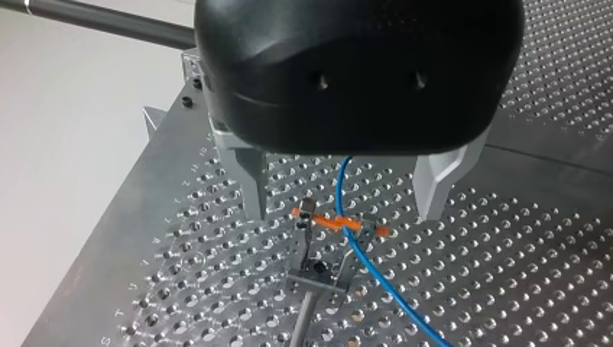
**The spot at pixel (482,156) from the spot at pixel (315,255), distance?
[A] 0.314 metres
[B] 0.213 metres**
[B]

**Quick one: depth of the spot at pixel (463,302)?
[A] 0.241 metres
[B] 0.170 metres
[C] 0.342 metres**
[C]

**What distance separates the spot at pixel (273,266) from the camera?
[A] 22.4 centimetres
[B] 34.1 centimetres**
[B]

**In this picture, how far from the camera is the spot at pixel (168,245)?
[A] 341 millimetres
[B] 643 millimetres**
[A]

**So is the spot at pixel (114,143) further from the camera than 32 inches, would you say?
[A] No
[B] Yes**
[A]

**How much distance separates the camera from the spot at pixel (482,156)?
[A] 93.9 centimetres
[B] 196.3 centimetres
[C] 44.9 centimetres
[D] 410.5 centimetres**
[C]

